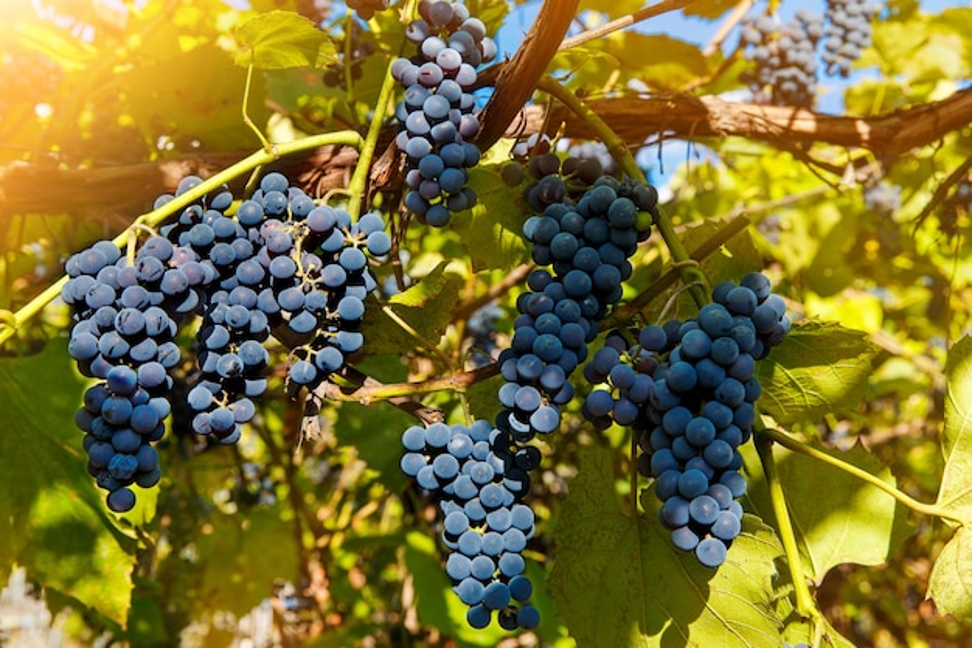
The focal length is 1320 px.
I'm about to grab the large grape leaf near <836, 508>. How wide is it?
about 9.5 cm

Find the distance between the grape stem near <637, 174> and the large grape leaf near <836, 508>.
about 25.4 cm

